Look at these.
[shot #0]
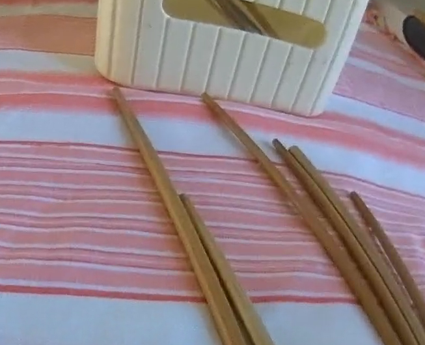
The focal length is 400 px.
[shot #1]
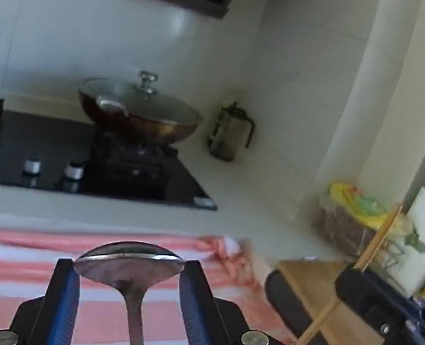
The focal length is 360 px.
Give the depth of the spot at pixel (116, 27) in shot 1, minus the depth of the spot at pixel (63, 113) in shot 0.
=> 82.7 centimeters
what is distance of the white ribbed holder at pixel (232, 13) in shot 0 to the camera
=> 21.7 centimeters
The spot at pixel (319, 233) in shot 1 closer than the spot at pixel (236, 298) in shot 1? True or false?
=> false
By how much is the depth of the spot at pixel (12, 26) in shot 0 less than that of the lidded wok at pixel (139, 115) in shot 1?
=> 47.2 centimeters
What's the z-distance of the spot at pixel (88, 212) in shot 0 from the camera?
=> 15.1 centimeters
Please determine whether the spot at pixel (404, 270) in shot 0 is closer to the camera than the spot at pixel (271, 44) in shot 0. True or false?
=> true
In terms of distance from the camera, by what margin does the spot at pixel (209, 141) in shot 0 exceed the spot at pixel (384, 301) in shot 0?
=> 4.8 centimeters
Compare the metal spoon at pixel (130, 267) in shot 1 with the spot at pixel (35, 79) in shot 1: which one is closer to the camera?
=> the metal spoon at pixel (130, 267) in shot 1
